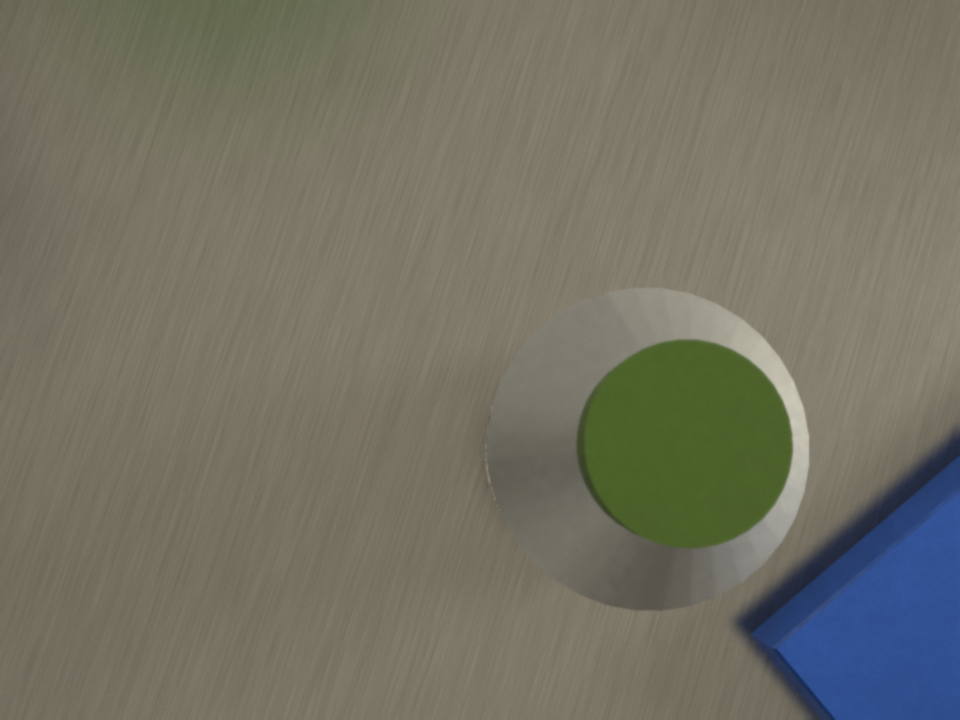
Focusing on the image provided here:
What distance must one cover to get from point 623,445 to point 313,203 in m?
0.157

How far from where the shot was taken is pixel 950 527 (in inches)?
10.36

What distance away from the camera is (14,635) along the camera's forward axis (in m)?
0.283

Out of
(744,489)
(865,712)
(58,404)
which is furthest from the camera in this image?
(58,404)

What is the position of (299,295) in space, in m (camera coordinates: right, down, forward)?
(-0.047, -0.017, 0.291)

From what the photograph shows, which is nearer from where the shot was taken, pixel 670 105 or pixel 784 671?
pixel 784 671

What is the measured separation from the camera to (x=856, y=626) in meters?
0.261

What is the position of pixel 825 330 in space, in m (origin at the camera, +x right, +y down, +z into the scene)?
(0.090, -0.008, 0.290)

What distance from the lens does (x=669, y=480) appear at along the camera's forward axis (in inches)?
6.28

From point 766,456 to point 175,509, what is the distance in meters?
0.175

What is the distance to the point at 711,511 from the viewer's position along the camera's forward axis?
0.159 metres

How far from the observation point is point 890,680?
260 mm

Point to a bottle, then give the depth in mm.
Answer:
(647, 449), 160 mm

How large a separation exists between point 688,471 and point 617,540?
24 millimetres

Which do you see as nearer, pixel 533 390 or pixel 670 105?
pixel 533 390

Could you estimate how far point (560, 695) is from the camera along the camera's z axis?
0.923 ft

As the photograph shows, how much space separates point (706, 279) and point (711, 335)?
0.107 meters

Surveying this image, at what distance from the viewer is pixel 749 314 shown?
0.952ft
